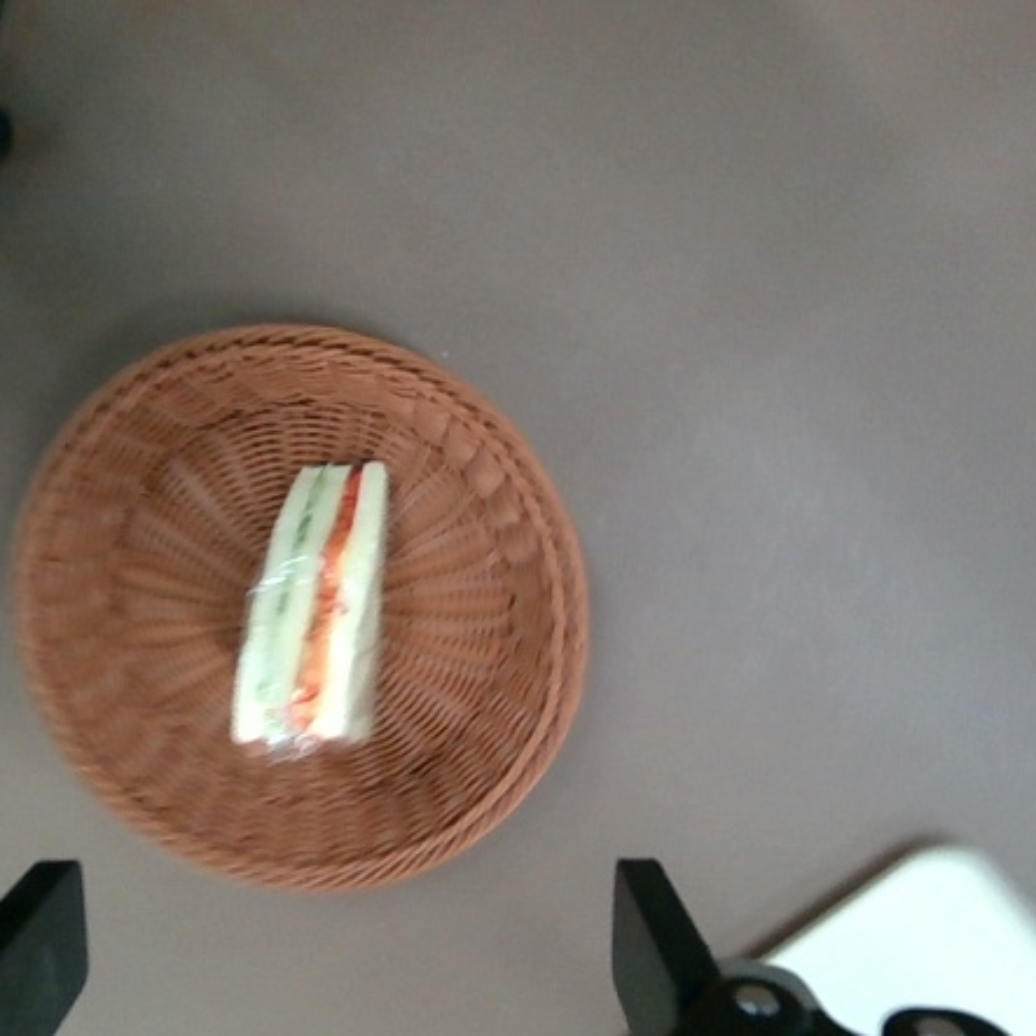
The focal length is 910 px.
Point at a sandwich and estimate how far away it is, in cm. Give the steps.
Location: (316, 604)
Edge pixels: (248, 601), (381, 613)
Size in the image = √((381 - 248)² + (613 - 601)²) = 134 px
Actual size ≈ 6.2 cm
Distance = focal length × actual size / size in the image = 910 × 6.2 / 134 = 42.1 cm
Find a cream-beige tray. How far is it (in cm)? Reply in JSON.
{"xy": [964, 938], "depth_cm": 52.3}
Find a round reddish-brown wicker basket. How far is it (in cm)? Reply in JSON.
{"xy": [475, 775], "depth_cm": 48.0}
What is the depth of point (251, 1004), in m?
0.563
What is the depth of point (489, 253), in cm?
46.2
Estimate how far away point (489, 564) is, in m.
0.479
